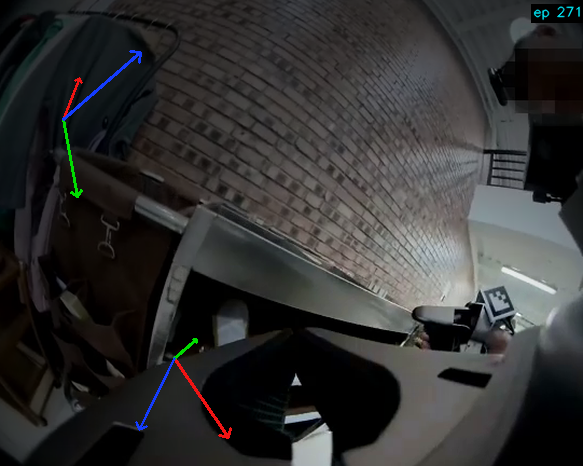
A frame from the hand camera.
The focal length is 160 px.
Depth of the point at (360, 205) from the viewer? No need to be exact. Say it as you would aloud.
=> Thirty-five inches
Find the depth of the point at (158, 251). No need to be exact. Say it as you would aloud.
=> Seven inches
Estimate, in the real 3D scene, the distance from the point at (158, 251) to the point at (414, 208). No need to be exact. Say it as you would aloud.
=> Fifty-seven inches
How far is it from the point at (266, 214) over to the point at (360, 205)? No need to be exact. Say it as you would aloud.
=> Twenty-one inches
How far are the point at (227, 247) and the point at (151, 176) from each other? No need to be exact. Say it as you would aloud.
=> Twenty inches
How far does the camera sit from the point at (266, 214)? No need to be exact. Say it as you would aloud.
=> Twenty-eight inches
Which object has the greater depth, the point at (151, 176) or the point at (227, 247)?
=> The point at (151, 176)
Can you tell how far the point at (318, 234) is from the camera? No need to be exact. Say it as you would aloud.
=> Thirty-three inches
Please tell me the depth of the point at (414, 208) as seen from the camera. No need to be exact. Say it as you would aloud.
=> Forty-two inches
